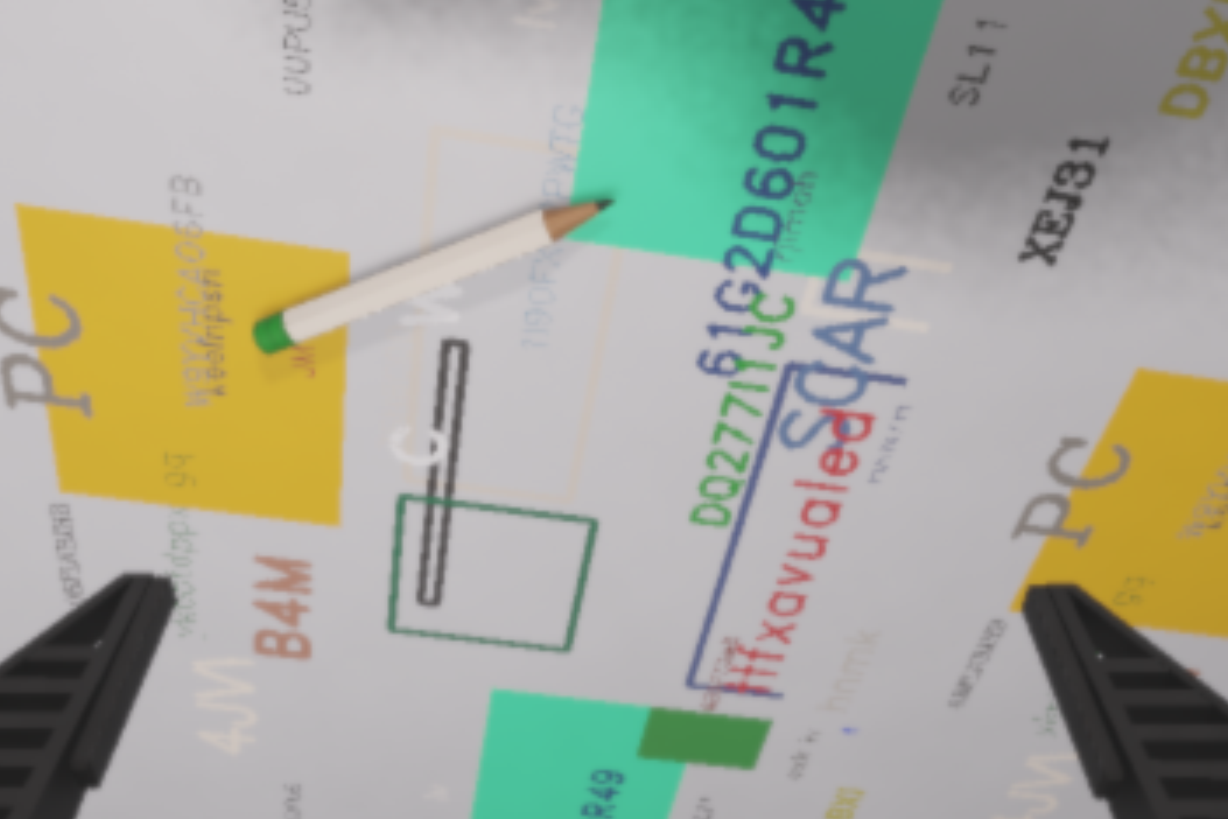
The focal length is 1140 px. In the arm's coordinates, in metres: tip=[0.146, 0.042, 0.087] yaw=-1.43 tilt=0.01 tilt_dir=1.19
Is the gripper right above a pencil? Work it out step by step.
Pencil: pixel (421, 274)
Going straight down, the gripper lands at: (609, 87)
Offset right in the picture ≈ -0.047 m
Offset up in the picture ≈ -0.047 m
Picture right, in the arm's axes = (cos(yaw), sin(yaw)) = (cos(-1.43), sin(-1.43)) = (0.140, -0.990)
Picture up, in the arm's axes = (-sin(yaw), cos(yaw)) = (0.990, 0.140)
Move = offset right * picture right + offset up * picture up = -0.047 * (0.140, -0.990) + (-0.047) * (0.990, 0.140) = (-0.053, 0.040) m
Goal = tip + move = (0.146, 0.042) + (-0.053, 0.040) = (0.093, 0.082) m
Distance to move = sqrt((-0.053)^2 + 0.040^2) = 0.066 m
Lined up (within 0.02 m)? 0.066 >= 0.02, so no
